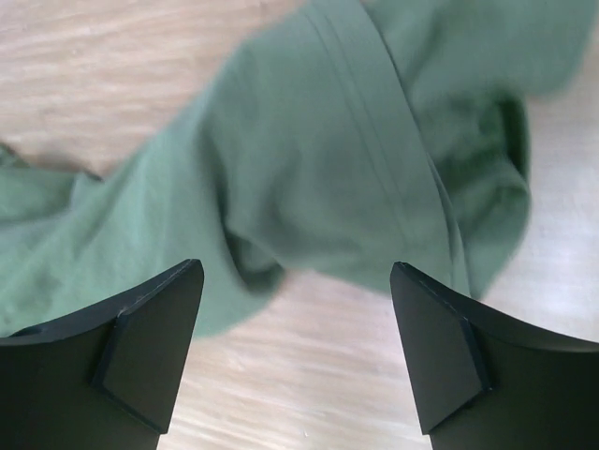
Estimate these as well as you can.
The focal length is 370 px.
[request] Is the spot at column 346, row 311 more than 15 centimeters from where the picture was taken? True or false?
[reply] True
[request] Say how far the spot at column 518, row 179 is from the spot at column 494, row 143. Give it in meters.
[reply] Roughly 0.019 meters.
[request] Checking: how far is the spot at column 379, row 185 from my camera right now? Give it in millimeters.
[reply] It's roughly 174 millimeters from the lens.
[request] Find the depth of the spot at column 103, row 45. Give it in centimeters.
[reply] Roughly 24.4 centimeters from the viewpoint.
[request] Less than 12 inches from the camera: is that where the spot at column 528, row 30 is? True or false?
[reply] True
